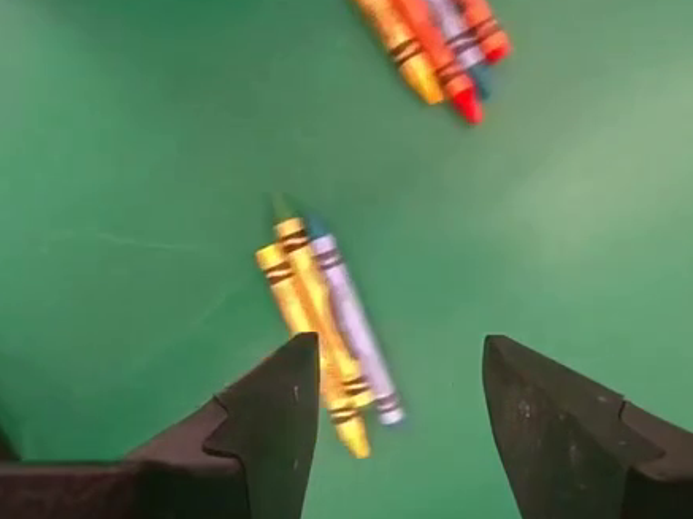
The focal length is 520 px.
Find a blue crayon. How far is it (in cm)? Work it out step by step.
Location: (346, 303)
Endpoints: (311, 220), (394, 423)
Size in the image = sqrt((394 - 311)^2 + (423 - 220)^2) = 219 px
True size: about 8.5 cm
Distance = focal length * true size / size in the image = 520 * 8.5 / 219 = 20.2 cm
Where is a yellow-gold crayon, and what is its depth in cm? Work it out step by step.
Location: (294, 238)
Endpoints: (285, 220), (360, 407)
Size in the image = sqrt((360 - 285)^2 + (407 - 220)^2) = 201 px
True size: about 7.8 cm
Distance = focal length * true size / size in the image = 520 * 7.8 / 201 = 20.2 cm
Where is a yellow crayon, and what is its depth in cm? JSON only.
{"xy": [273, 262], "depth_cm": 19.4}
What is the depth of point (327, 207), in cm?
19.8
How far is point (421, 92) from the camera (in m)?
0.189
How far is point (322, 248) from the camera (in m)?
0.194
